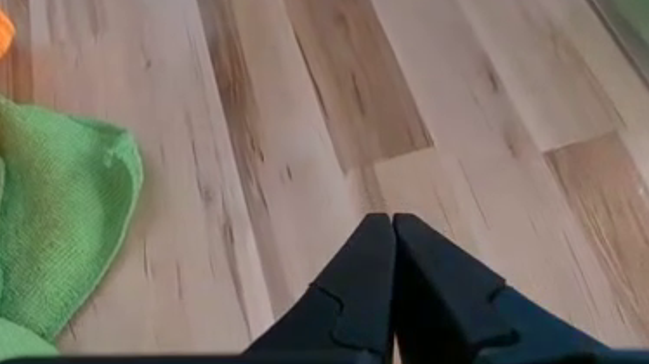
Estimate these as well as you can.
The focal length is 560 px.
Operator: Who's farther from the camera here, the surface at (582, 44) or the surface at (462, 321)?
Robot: The surface at (582, 44)
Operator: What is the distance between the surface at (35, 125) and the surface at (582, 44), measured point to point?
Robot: Roughly 26.2 centimetres
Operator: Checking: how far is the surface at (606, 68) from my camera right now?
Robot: Roughly 26.6 centimetres
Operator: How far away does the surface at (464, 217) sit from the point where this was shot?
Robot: Roughly 24.1 centimetres
